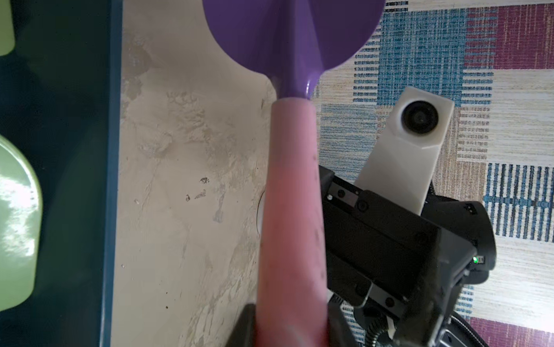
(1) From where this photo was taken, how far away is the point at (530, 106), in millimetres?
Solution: Around 525 mm.
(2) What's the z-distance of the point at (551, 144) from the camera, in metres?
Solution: It's 0.522 m away.
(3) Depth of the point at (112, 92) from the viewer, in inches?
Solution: It's 5.6 in away.
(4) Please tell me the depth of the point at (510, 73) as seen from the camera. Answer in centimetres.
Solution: The point at (510, 73) sits about 52.8 cm away.
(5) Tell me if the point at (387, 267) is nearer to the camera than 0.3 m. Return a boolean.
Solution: True
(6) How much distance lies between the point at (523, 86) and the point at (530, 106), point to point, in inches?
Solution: My estimate is 1.7 in.
